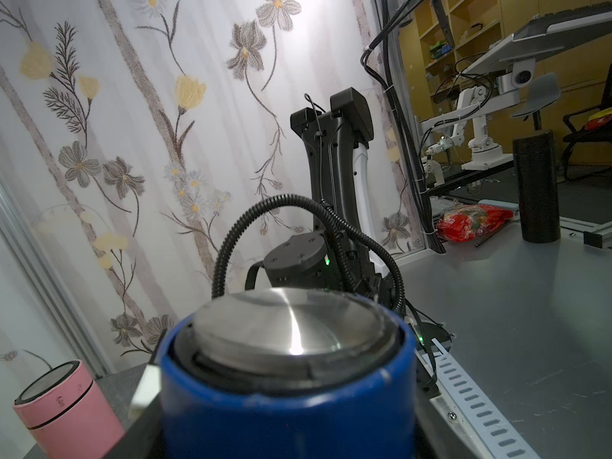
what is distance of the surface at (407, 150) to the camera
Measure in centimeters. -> About 71.7 cm.
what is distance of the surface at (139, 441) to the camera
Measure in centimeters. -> About 5.8 cm.
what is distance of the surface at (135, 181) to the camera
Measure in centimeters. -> About 65.8 cm.
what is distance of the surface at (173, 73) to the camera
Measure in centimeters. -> About 61.8 cm.
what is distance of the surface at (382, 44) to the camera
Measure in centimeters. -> About 66.0 cm.
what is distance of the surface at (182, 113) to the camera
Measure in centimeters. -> About 64.0 cm.
